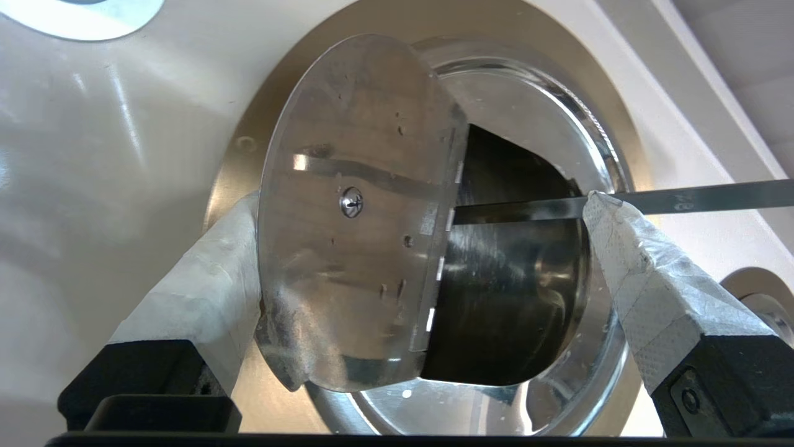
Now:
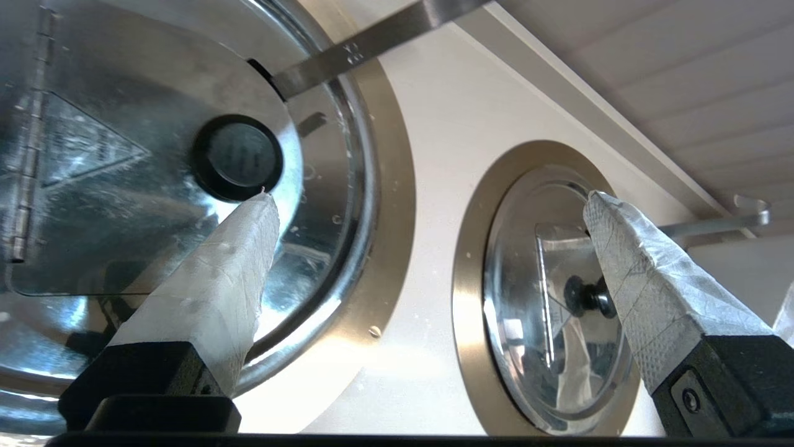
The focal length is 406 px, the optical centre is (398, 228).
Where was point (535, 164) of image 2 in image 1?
[751, 281]
